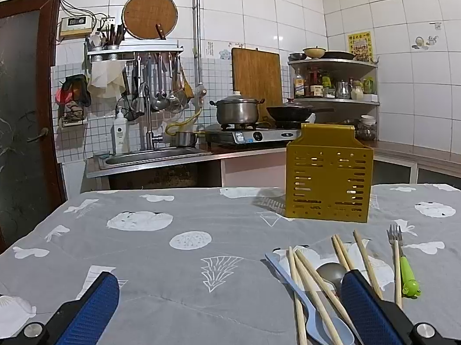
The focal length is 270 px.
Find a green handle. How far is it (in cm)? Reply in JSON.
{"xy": [409, 277], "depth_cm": 24.9}
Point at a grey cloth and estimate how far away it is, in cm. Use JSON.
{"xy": [185, 270], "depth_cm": 31.5}
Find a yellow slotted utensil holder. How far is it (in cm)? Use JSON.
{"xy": [329, 191], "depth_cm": 44.0}
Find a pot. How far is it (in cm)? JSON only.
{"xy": [237, 111], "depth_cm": 145.8}
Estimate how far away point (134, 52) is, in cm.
136.1
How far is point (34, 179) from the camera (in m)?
1.353
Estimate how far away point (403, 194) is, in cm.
54.4
